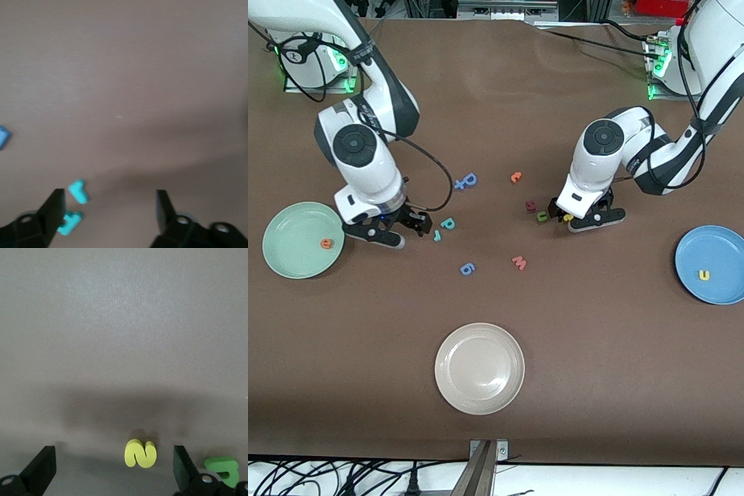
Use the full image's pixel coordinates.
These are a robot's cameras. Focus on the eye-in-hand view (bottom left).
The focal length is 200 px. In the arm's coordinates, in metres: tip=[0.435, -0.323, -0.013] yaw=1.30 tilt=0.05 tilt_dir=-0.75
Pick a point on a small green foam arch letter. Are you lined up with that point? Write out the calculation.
Small green foam arch letter: at (223, 471)
Going straight down, the gripper lands at: (115, 450)
Offset right in the image ~ 0.085 m
Offset up in the image ~ -0.014 m
Image right, in the arm's axes = (cos(yaw), sin(yaw)) = (cos(1.30), sin(1.30)) = (0.267, 0.964)
Image up, in the arm's axes = (-sin(yaw), cos(yaw)) = (-0.964, 0.267)
Move = offset right * image right + offset up * image up = 0.085 * (0.267, 0.964) + (-0.014) * (-0.964, 0.267) = (0.036, 0.078) m
New position = tip + move = (0.435, -0.323) + (0.036, 0.078) = (0.471, -0.245) m
Distance to move = sqrt(0.036**2 + 0.078**2) = 0.086 m
Lined up (within 0.02 m)? 0.086 >= 0.02, so no
